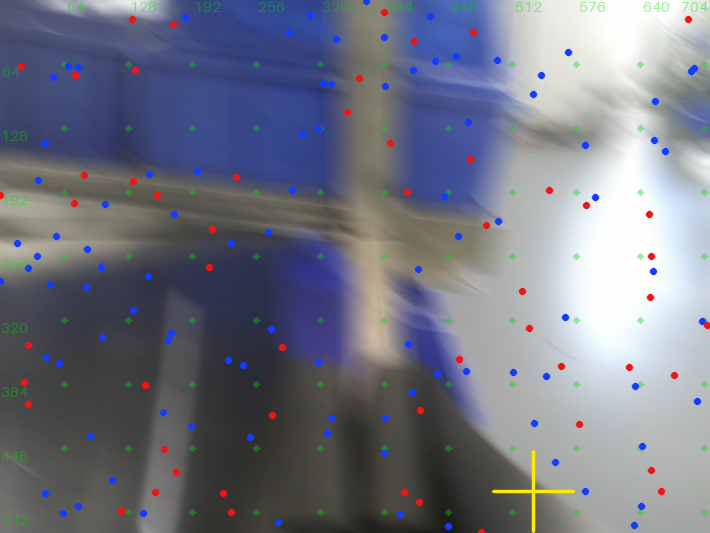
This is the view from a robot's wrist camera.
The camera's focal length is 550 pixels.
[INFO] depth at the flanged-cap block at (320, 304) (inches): 14.1
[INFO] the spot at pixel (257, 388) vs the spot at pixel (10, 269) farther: spot at pixel (10, 269)
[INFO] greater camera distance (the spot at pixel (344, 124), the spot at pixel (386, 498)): spot at pixel (344, 124)
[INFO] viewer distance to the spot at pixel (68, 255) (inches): 22.6
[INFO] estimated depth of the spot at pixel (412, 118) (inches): 25.8
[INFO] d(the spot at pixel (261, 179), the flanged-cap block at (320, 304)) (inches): 14.5
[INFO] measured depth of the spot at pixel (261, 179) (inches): 27.1
